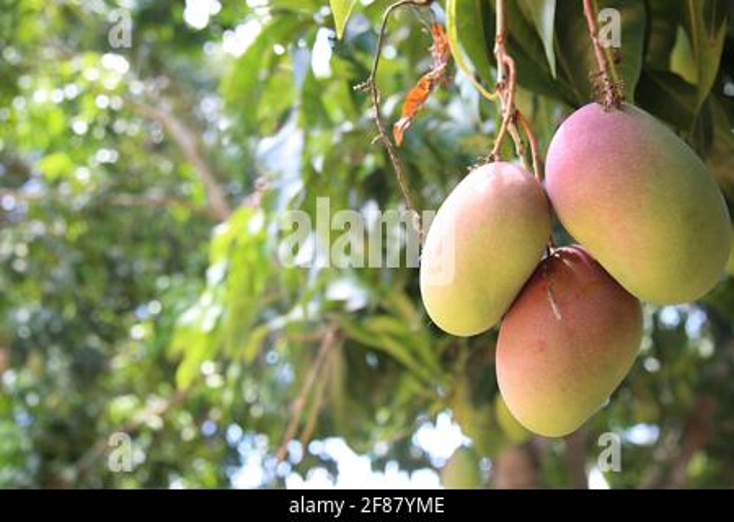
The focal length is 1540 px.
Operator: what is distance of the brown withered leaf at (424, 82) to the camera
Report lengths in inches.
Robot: 37
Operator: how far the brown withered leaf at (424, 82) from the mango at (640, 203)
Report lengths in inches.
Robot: 7
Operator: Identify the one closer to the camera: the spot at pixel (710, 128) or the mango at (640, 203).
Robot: mango at (640, 203)
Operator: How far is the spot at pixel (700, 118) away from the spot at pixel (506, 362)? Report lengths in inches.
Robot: 11
